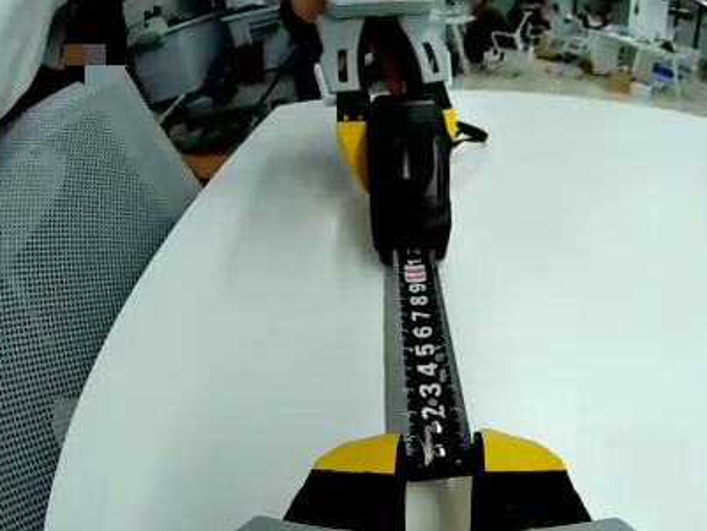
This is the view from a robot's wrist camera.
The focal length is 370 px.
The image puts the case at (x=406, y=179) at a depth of 19 cm.
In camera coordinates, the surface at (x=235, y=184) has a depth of 35 cm.
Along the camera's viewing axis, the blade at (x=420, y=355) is 15 cm out.
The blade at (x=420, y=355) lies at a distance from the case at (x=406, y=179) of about 10 cm.
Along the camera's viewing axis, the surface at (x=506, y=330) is 16 cm out.
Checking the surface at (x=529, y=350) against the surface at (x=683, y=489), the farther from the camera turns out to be the surface at (x=529, y=350).
